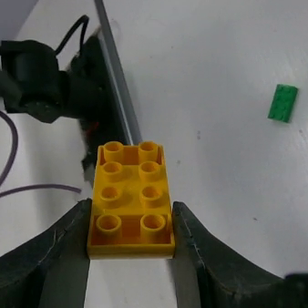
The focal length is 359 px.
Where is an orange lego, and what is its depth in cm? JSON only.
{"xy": [130, 197], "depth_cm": 14.3}
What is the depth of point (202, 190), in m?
0.38
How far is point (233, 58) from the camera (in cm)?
36.3
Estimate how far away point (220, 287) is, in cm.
6.1
